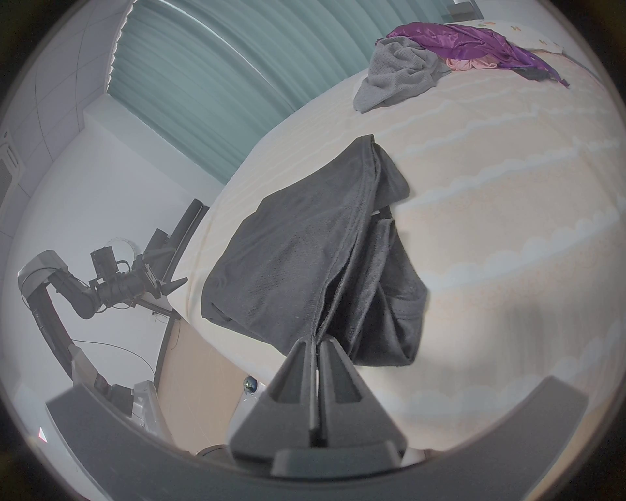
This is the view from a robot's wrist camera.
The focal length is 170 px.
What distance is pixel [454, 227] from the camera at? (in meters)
0.102

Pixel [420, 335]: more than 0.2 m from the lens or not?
no

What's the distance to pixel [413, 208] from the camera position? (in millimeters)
132

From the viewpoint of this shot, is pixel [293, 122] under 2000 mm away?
yes

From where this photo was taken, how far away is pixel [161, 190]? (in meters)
1.740

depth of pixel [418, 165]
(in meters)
0.147

